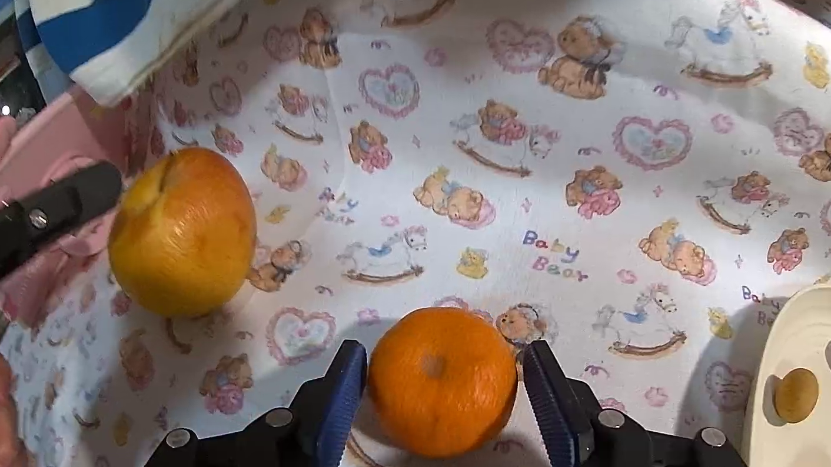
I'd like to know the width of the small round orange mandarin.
4.5 cm.
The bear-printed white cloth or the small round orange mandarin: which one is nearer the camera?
The small round orange mandarin.
